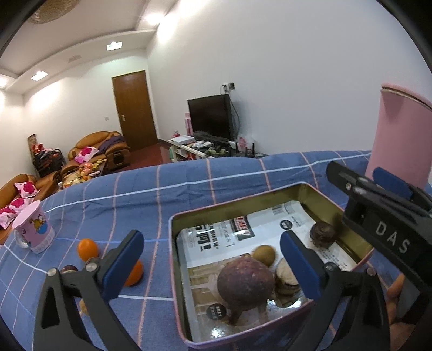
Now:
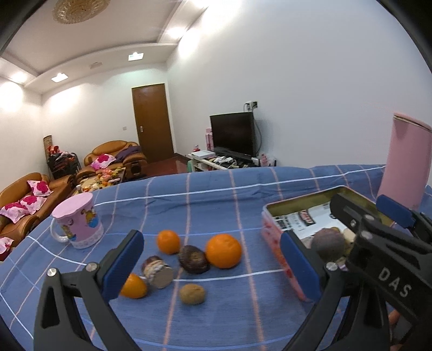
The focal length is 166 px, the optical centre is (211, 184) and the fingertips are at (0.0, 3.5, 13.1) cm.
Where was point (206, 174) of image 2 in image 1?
[133, 173]
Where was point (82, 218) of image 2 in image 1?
[31, 227]
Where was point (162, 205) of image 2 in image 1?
[95, 209]
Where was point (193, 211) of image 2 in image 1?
[119, 215]
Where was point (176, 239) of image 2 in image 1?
[94, 247]
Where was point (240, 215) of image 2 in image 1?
[162, 221]
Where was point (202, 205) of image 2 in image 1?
[128, 209]
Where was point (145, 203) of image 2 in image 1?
[83, 207]
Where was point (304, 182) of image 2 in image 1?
[248, 177]
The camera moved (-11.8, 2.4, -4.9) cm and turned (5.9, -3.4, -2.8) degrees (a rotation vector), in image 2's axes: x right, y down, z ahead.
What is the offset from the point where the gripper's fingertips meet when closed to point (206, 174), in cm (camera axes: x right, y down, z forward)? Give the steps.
In image 1: (133, 173)
Lens distortion: too large to triangulate
Depth ≈ 34.8 cm
Right of the camera = (x − centre x) × depth / focal length = (206 − 211) × 34.8 / 166 = -1.0 cm
Down from the camera = (y − centre y) × depth / focal length = (174 − 184) × 34.8 / 166 = -2.1 cm
From the fingertips = (right, down, depth) − fingertips = (-1.0, -2.1, 34.8) − (0.0, 3.5, 13.1) = (-1.0, -5.6, 21.7) cm
Would the fingertips close on that exact spot? no
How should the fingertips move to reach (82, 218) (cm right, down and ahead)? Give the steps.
In image 1: (31, 227)
Lens distortion: too large to triangulate
Depth ≈ 22.7 cm
Right of the camera ≈ -23.3 cm
Down from the camera ≈ 6.2 cm
From the fingertips = (right, down, depth) − fingertips = (-23.3, 6.2, 22.7) − (0.0, 3.5, 13.1) = (-23.3, 2.7, 9.6) cm
Would the fingertips close on that exact spot? no
